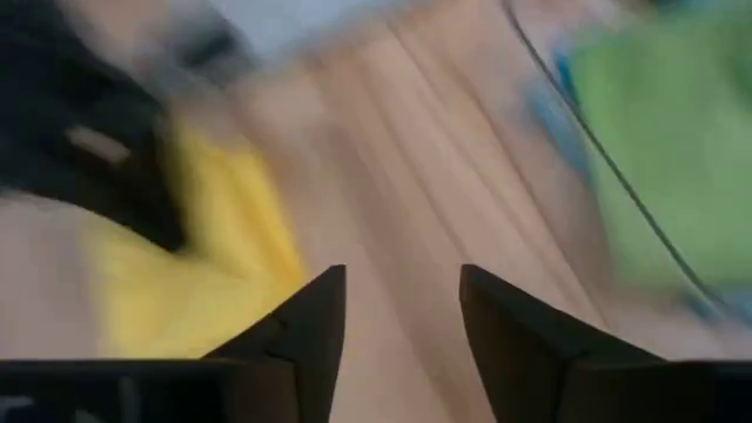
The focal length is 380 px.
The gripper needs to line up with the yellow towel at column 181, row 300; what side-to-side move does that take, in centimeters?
The lateral shift required before the jaws line up with the yellow towel at column 181, row 300 is 12.4 cm left.
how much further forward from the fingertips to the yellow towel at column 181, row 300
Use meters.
Looking down the gripper's axis, the fingertips are behind the yellow towel at column 181, row 300 by 0.094 m.
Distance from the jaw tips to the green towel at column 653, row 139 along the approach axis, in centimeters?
Moving straight along its axis, the tool tip reaches the level of the green towel at column 653, row 139 after 10.0 cm.
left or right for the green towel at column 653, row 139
To line up with the green towel at column 653, row 139, the gripper must shift right.
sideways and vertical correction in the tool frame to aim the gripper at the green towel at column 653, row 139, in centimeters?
The sideways and vertical offset from the gripper's axis to the green towel at column 653, row 139 is 13.3 cm right and 2.4 cm up.
